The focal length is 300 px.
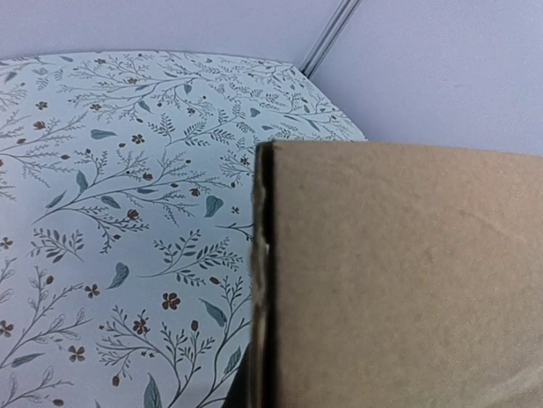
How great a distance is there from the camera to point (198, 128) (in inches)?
15.68

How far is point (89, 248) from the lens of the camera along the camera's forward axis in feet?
0.754

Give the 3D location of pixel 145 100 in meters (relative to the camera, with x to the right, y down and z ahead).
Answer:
(-0.178, -0.147, 0.383)

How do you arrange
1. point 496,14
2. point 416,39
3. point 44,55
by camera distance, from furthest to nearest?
1. point 416,39
2. point 496,14
3. point 44,55

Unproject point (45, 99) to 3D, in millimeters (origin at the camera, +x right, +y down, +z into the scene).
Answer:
(-293, -135, 296)

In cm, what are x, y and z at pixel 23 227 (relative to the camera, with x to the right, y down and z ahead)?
(-22.2, 2.2, 20.5)

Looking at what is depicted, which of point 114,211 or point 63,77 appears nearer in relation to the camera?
point 114,211

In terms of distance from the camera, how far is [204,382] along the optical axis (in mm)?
209

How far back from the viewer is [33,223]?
0.213 m

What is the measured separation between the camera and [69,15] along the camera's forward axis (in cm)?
32.4

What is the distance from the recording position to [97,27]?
14.72 inches

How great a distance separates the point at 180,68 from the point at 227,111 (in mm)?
132

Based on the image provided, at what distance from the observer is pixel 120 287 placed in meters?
0.225

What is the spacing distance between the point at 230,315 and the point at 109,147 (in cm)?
22.7

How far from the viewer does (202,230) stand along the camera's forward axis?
30.2 centimetres

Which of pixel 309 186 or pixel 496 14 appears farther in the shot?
pixel 496 14

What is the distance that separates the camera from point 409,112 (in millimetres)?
618

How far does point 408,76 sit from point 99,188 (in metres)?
0.651

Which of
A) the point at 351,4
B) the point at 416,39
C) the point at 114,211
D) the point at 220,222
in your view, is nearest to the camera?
the point at 114,211

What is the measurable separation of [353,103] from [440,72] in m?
0.240

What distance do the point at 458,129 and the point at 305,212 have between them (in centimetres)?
65.6

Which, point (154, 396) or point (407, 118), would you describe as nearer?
point (154, 396)

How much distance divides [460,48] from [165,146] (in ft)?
1.998
